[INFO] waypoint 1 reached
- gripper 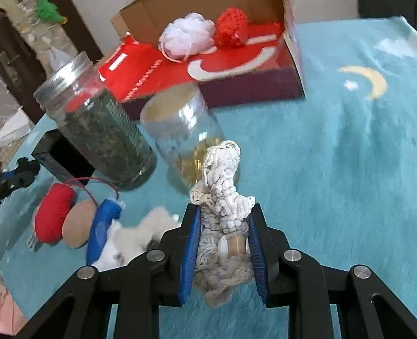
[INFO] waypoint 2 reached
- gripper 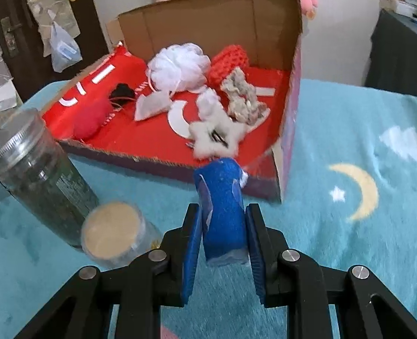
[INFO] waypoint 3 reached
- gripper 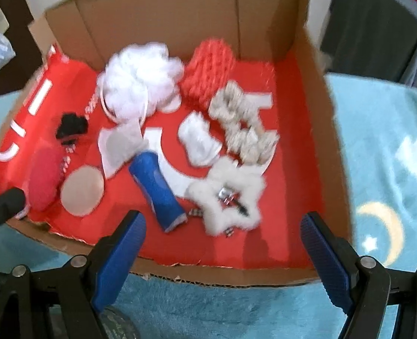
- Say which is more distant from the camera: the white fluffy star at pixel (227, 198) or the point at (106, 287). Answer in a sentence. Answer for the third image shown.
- The white fluffy star at pixel (227, 198) is further away.
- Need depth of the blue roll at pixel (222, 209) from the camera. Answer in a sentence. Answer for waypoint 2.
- It's roughly 11.6 cm from the lens.
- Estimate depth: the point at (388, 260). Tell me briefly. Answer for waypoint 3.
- Maybe 14.8 cm.
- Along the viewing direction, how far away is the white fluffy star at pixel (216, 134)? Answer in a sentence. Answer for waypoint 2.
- I'd say 24.4 cm.
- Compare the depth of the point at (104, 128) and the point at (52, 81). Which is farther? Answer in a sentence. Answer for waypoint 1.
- The more distant is the point at (104, 128).
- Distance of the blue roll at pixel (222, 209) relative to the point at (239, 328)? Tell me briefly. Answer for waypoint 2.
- 8.9 cm or so.
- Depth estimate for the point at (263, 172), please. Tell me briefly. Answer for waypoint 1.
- Depth: 17.0 cm.
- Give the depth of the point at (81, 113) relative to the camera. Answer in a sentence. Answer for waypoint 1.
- It's 15.5 cm away.
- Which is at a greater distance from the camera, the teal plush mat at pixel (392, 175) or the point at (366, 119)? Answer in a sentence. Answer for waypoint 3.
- It's the point at (366, 119).
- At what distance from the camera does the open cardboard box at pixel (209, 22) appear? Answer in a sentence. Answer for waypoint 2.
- It's 32.8 cm away.
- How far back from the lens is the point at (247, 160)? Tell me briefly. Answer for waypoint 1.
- About 18.3 cm.
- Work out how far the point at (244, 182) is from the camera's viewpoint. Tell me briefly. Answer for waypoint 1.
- Depth: 17.1 cm.
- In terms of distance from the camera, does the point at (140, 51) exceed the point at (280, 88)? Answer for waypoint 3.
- No
